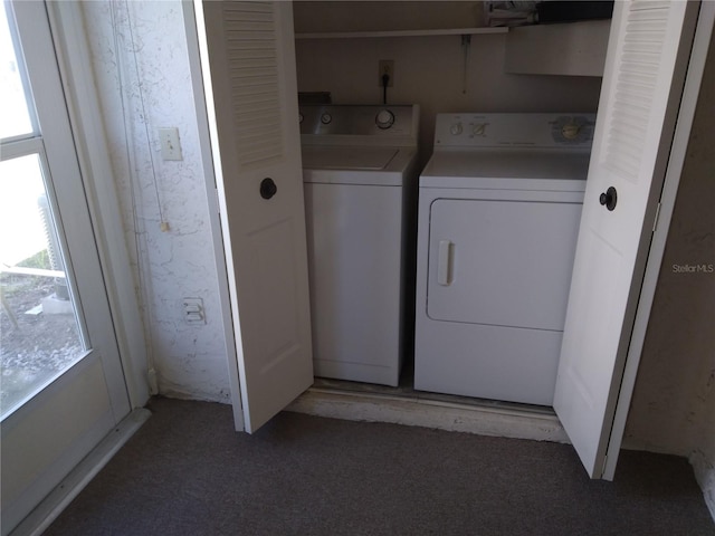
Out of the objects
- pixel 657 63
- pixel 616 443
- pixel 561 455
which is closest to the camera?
pixel 657 63

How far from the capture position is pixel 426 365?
204 centimetres

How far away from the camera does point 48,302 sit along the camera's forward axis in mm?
1700

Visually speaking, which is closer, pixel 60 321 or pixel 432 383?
pixel 60 321

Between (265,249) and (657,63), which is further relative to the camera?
(265,249)

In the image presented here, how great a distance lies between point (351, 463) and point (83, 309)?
1090 millimetres

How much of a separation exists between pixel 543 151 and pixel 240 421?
1.63m

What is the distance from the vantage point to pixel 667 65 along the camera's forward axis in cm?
116

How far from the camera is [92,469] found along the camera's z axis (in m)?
1.81

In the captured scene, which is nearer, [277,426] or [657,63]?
[657,63]

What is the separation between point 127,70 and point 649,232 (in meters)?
1.64

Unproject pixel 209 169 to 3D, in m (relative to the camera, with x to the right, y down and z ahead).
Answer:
(-0.43, -0.29, 1.51)

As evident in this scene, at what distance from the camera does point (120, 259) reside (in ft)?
6.35

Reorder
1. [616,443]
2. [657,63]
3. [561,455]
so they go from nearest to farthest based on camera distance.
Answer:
[657,63] → [616,443] → [561,455]

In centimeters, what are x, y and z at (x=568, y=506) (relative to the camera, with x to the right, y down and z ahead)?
(67, 76, 164)

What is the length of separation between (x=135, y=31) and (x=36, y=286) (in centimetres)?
88

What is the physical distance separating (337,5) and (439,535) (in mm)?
2217

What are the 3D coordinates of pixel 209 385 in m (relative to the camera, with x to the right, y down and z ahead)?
(-0.62, 0.49, 2.15)

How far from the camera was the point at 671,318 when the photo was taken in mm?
1645

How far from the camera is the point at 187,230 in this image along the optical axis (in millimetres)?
1891

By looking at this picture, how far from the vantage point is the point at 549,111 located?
91.7 inches

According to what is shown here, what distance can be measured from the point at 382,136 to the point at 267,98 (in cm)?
80

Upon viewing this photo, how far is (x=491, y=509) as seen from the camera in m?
1.64
